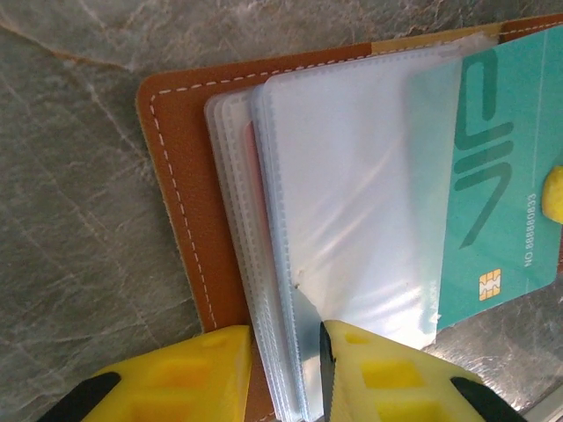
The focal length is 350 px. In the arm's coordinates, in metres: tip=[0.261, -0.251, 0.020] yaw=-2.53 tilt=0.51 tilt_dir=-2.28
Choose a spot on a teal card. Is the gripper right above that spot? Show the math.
Teal card: pixel (501, 158)
Where the gripper would land: (281, 339)
Gap right in the picture ≈ 0.065 m
Gap up in the picture ≈ 0.045 m
Picture right, in the arm's axes = (cos(yaw), sin(yaw)) = (cos(-2.53), sin(-2.53)) = (-0.819, -0.574)
Picture up, in the arm's axes = (-sin(yaw), cos(yaw)) = (0.574, -0.819)
Move = gap right × picture right + gap up × picture up = 0.065 × (-0.819, -0.574) + 0.045 × (0.574, -0.819) = (-0.027, -0.074) m
Goal = tip + move = (0.261, -0.251) + (-0.027, -0.074) = (0.234, -0.325) m
Distance to move = √((-0.027)² + (-0.074)²) = 0.079 m
Lined up (within 0.02 m)? 0.079 ≥ 0.02, so no
